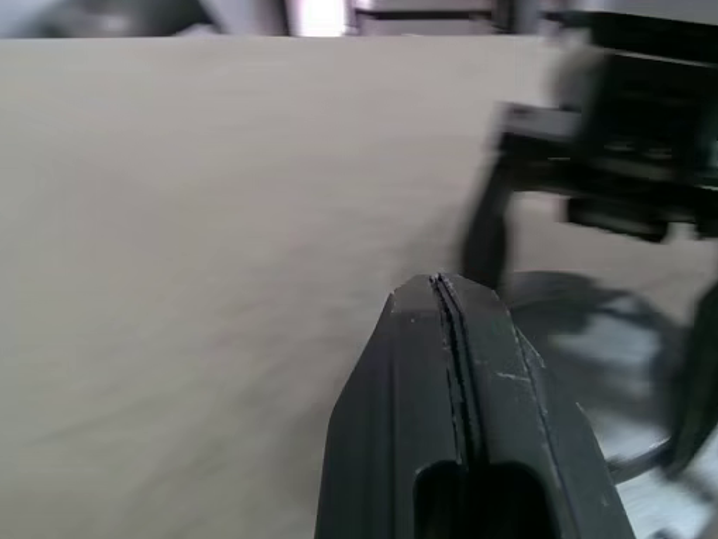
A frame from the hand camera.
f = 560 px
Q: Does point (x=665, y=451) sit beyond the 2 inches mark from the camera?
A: Yes
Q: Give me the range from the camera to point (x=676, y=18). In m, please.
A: 0.124 metres
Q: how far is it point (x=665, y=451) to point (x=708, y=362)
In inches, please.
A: 1.0 inches
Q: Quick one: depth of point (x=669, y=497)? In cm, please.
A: 13.6 centimetres
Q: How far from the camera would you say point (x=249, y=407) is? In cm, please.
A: 19.7 centimetres
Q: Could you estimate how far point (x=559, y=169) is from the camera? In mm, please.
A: 169 millimetres
